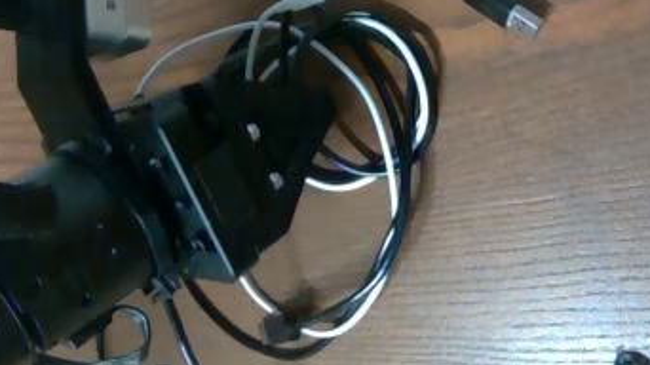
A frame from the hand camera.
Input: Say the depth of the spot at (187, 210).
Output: 22 centimetres
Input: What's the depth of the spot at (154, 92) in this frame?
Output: 38 centimetres
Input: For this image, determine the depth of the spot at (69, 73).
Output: 22 centimetres
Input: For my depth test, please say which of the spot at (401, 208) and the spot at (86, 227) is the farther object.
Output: the spot at (401, 208)
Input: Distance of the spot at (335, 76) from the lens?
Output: 30 centimetres
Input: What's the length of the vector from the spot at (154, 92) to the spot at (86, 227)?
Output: 19 centimetres
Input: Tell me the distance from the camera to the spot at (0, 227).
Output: 17 centimetres
